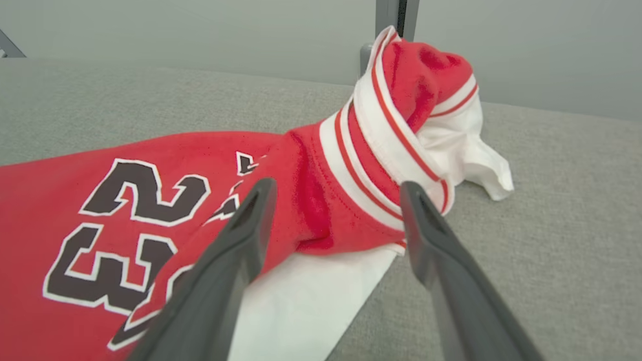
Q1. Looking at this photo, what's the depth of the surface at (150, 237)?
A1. 18.0 centimeters

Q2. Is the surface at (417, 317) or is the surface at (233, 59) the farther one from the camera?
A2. the surface at (233, 59)

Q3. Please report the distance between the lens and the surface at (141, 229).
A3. 18.3 centimeters

